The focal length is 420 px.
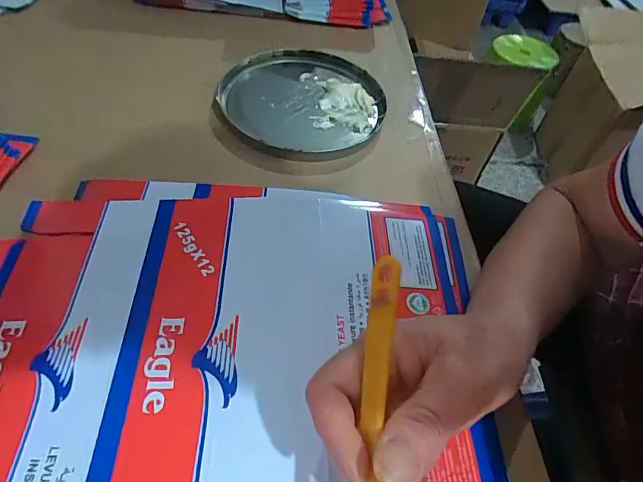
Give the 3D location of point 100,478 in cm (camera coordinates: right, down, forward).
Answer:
(-10.6, 11.4, 20.4)

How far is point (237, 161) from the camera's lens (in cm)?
38.4

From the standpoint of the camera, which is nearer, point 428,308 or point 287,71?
point 428,308

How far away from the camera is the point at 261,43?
584 millimetres

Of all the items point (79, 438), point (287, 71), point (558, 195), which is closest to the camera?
point (79, 438)

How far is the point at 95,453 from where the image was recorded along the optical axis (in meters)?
0.210

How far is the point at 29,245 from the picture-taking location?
27.8cm

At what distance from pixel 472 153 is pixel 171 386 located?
105.1cm

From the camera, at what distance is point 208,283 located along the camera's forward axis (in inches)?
10.49

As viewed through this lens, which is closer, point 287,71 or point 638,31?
point 287,71

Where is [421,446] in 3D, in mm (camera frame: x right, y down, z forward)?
(37, 76, 156)

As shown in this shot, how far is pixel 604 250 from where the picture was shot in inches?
13.10

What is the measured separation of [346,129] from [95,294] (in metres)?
0.272

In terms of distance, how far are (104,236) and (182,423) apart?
5.62 inches

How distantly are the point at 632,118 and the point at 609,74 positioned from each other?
162mm

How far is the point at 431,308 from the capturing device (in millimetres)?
274

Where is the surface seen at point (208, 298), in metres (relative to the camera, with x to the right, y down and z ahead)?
(-0.069, 0.035, 0.260)

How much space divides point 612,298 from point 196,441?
14.61 inches

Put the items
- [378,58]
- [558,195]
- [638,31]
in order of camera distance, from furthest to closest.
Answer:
[638,31]
[378,58]
[558,195]

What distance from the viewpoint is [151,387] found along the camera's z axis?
228 mm

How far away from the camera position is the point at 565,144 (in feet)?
5.059

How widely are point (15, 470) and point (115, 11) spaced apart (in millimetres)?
527

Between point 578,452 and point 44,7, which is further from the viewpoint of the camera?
point 44,7
